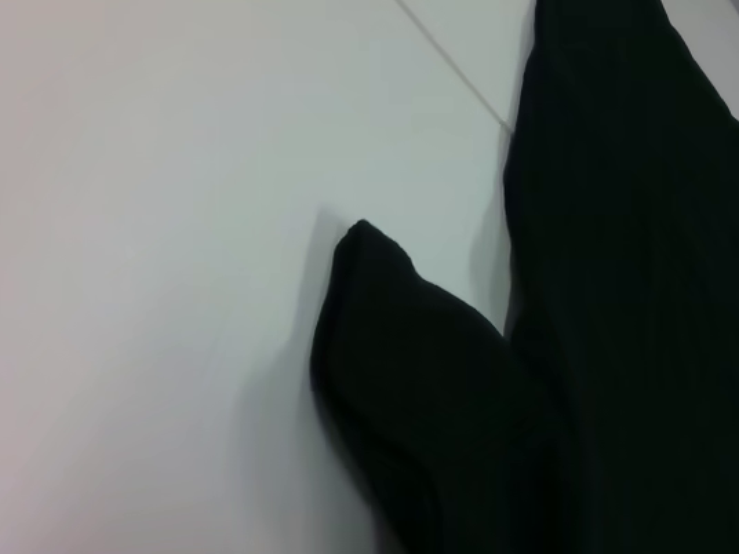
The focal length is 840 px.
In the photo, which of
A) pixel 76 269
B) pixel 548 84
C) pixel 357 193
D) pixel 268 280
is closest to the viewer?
pixel 76 269

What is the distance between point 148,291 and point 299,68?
0.332 feet

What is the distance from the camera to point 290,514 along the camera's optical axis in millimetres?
184

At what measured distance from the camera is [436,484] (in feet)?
0.711

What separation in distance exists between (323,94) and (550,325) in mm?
113

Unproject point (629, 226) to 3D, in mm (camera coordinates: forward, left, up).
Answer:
(399, -122, 24)

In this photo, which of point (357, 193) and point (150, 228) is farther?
point (357, 193)

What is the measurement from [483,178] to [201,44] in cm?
12.9

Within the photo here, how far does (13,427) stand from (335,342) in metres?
0.084

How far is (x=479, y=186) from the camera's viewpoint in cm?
30.9

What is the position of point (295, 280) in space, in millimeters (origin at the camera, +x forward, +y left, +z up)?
(213, 19, -1)

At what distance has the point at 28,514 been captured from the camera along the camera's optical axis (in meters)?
0.141

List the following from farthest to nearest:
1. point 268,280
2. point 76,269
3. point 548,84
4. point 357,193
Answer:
point 548,84 > point 357,193 > point 268,280 > point 76,269

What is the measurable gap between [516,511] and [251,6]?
0.543 feet

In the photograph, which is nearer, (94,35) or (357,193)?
(94,35)

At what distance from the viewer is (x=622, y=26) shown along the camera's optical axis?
1.624ft

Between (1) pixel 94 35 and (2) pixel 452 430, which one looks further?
(2) pixel 452 430

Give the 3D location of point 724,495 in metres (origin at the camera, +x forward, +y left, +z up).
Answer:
(0.371, -0.155, -0.096)

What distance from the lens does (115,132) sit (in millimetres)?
186

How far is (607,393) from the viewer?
0.320 metres

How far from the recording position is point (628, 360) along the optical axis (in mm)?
348

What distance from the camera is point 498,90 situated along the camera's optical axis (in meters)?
0.352

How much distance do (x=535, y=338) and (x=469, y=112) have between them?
0.094 metres
